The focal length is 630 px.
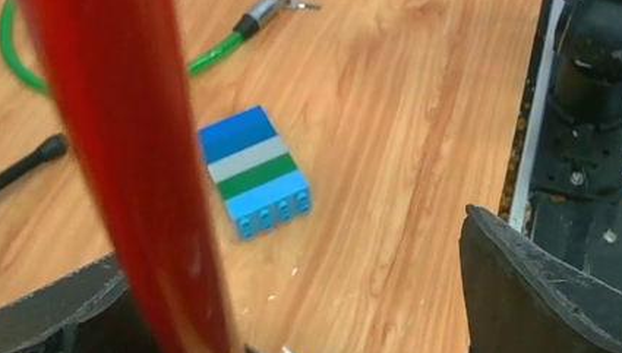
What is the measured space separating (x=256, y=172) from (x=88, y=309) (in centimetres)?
42.1

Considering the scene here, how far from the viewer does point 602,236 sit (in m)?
0.48

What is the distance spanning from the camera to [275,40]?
63.3 cm

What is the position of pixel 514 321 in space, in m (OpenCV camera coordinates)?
(0.033, 0.023, 0.102)

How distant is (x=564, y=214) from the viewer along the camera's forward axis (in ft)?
1.64

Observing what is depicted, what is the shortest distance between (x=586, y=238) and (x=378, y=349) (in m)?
0.18

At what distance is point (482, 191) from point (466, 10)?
0.22 m

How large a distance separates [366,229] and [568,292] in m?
0.41

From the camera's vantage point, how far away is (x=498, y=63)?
0.60 m

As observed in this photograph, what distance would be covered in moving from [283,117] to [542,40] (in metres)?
0.27

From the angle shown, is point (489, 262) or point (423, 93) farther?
point (423, 93)

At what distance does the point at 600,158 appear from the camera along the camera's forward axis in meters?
0.52

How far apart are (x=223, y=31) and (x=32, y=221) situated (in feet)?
0.85

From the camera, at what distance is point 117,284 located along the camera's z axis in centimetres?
9.6

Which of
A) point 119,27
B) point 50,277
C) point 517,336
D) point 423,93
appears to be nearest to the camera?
point 119,27

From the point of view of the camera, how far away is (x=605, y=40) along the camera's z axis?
17.28 inches

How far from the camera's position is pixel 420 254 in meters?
0.49

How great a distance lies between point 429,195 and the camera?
519 millimetres

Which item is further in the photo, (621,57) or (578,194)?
(578,194)

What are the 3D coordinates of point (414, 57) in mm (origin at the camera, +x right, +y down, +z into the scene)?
(102, -116, 609)

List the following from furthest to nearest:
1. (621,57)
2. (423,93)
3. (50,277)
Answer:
1. (423,93)
2. (50,277)
3. (621,57)

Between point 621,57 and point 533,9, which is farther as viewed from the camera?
point 533,9

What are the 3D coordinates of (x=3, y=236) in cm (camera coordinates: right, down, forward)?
(-24.7, 4.8, 52.1)
